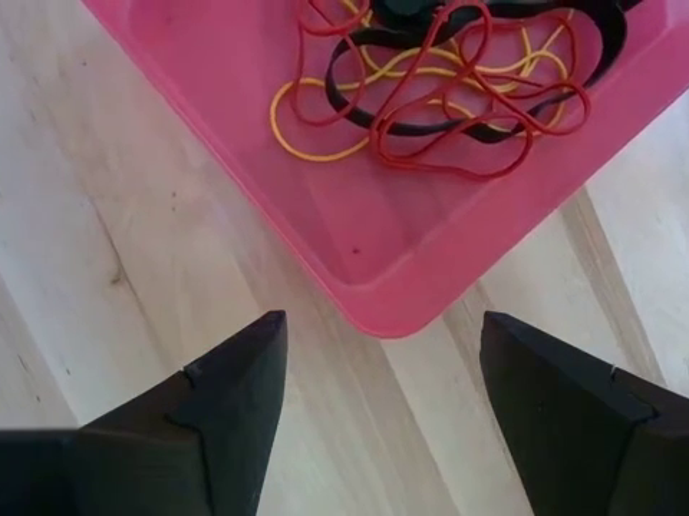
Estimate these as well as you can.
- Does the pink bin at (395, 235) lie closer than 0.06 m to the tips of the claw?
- no
